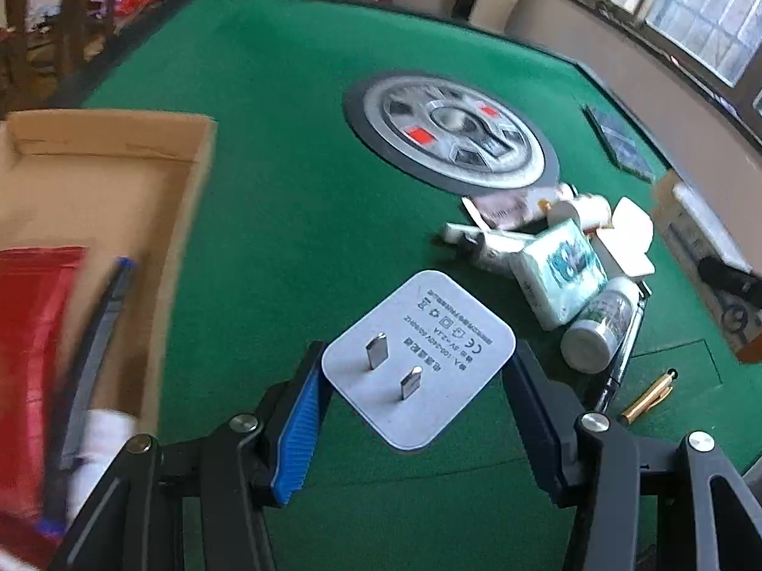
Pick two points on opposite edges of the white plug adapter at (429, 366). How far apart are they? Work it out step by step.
True size ≈ 3.9 cm
Edges: (374, 308), (467, 406)
Size in the image = √((467 − 374)² + (406 − 308)²) = 135 px
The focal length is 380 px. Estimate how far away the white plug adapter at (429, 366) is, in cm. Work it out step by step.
Depth = focal length × true size ÷ size in the image = 380 × 3.9 ÷ 135 = 11.0 cm
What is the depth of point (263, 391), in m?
0.160
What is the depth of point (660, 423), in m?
0.207
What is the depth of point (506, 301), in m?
0.239
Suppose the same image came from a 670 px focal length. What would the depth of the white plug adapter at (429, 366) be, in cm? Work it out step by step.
Depth = focal length × true size ÷ size in the image = 670 × 3.9 ÷ 135 = 19.4 cm
